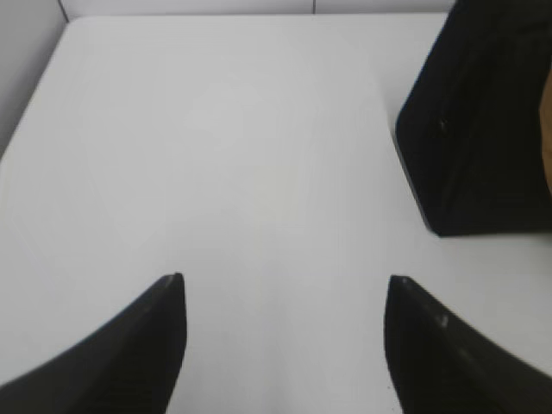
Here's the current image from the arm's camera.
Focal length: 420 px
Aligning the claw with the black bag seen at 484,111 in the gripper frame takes 6.0 in right and 0.6 in up.
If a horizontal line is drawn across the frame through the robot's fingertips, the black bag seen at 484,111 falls above it.
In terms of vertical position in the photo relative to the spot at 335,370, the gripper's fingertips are further up.
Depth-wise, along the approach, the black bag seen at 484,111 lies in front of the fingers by 8.7 in.
